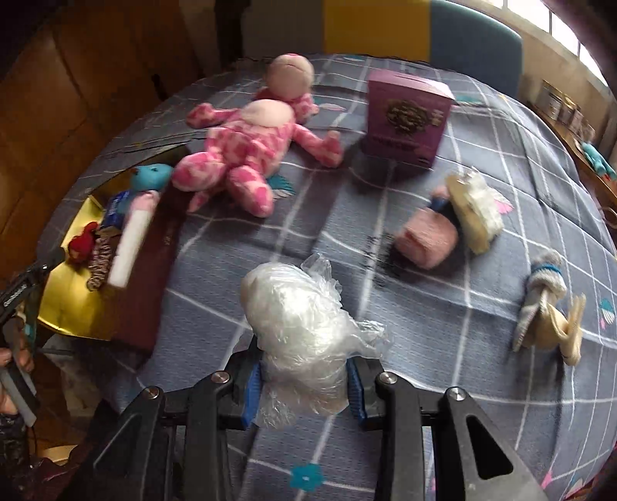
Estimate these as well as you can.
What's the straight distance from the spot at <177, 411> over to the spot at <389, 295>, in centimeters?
17.9 cm
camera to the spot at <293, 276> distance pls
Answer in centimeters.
11.1 cm
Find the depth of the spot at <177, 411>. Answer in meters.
0.062 m
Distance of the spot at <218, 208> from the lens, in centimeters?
28.1 cm
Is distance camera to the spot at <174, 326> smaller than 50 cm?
Yes
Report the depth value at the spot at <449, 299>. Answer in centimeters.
19.0 cm
